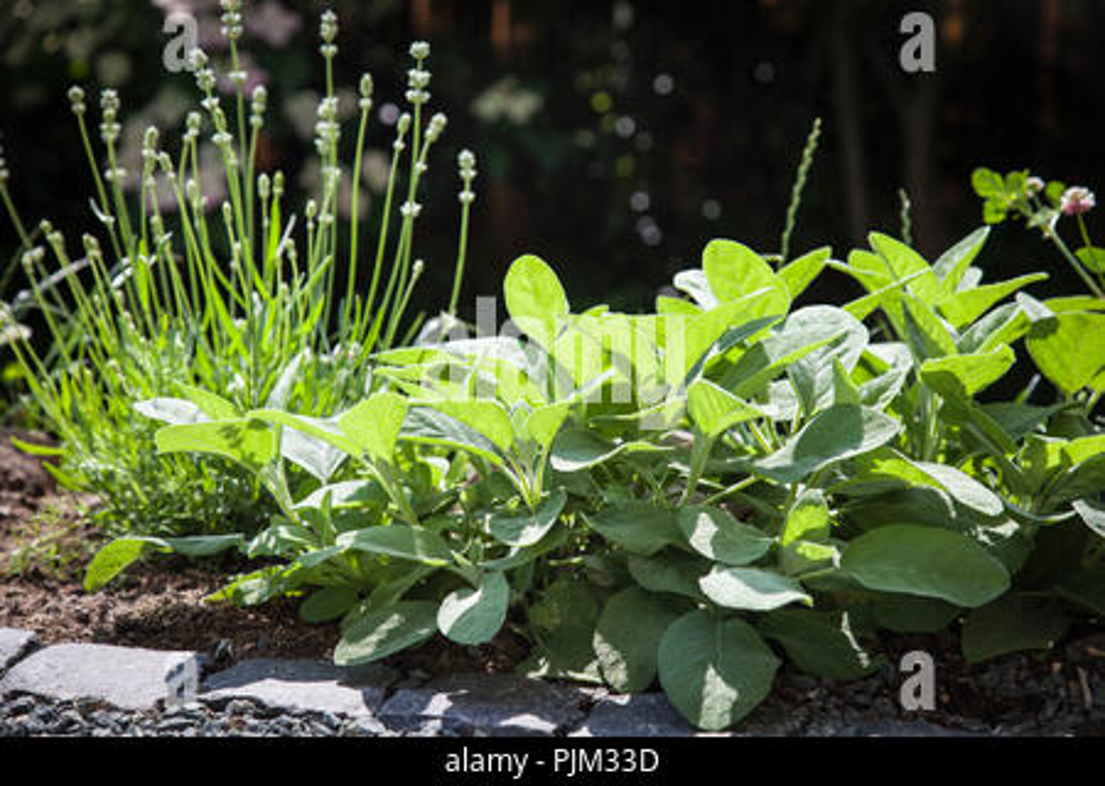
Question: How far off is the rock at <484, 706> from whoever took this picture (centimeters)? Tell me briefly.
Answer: It's roughly 82.1 cm from the lens.

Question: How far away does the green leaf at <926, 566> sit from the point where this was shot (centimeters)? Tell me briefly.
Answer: It's 81.8 cm away.

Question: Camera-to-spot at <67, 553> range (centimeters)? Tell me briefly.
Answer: Maybe 103.5 cm.

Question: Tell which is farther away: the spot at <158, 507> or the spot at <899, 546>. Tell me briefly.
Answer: I'd go with the spot at <158, 507>.

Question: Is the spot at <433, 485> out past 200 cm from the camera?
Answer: No.

